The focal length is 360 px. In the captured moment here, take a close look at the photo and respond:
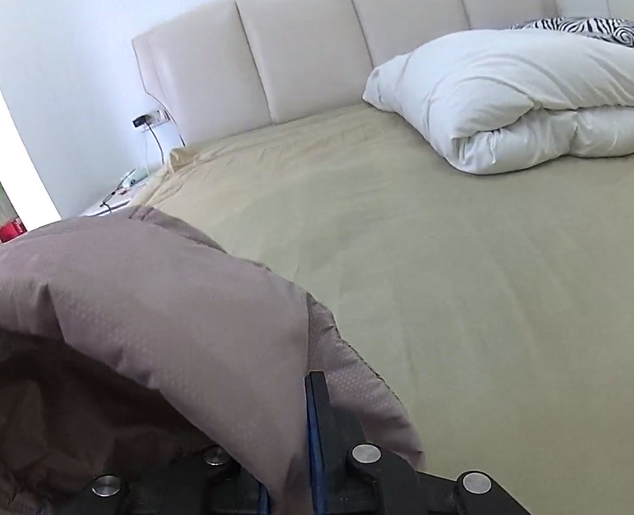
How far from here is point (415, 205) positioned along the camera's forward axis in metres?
0.607

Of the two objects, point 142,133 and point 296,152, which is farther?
point 142,133

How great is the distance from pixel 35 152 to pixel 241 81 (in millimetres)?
1132

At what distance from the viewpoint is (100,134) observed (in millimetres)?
1629

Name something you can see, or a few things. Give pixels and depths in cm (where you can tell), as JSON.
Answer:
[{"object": "folded white duvet", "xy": [549, 93], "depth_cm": 54.0}, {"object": "tan sheet", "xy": [502, 279], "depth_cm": 40.6}, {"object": "zebra pillow", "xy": [583, 25]}]

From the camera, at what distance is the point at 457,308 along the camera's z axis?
0.388 m

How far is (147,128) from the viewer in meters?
1.616

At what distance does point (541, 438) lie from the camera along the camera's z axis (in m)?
0.234

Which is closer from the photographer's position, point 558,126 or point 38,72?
point 558,126

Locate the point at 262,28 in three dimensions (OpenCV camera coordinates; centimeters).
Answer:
(-19.8, -93.8, 125.0)

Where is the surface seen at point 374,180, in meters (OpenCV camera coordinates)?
(0.118, -0.160, 0.734)

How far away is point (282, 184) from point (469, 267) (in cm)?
52.1

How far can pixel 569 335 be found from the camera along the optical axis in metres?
0.309

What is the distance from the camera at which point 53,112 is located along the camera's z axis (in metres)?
1.441

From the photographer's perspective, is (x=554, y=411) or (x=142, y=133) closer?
(x=554, y=411)

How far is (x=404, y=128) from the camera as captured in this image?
102.6 centimetres

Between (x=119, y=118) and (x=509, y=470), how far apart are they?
2.017m

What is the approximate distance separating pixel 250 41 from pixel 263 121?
0.359 meters
